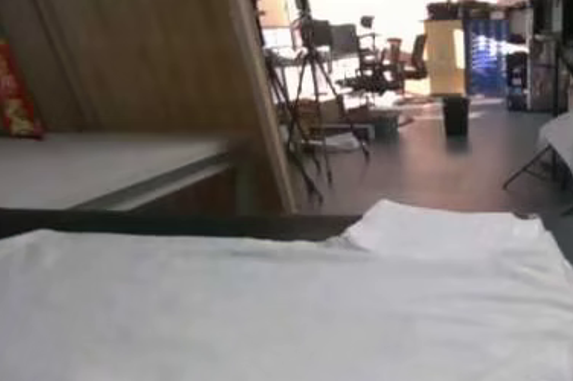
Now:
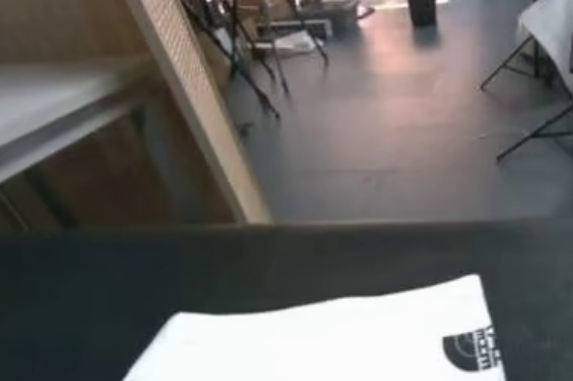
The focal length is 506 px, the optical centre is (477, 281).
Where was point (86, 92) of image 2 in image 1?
[208, 149]
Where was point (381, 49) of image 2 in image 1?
[417, 152]
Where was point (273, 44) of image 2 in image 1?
[323, 142]
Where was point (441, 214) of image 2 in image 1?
hidden
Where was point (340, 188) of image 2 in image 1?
hidden
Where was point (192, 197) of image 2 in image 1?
hidden
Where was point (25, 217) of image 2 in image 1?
hidden
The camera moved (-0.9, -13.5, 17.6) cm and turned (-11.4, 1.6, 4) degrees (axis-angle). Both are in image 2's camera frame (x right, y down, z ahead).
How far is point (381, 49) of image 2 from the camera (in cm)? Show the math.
In image 1: (417, 152)
Lens distortion: small
Without the rotation = (417, 152) rotated by (11.4, -1.6, -4) degrees = (384, 42)
Disparity in y = 42 - 49 = -7 px, too small to triangulate
Estimated depth ≈ 399.8 cm
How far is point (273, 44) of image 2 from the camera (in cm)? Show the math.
In image 1: (323, 142)
Lens distortion: small
Without the rotation = (323, 142) rotated by (11.4, -1.6, -4) degrees = (281, 37)
Disparity in x = 281 - 273 = 8 px, too small to triangulate
Estimated depth ≈ 397.6 cm
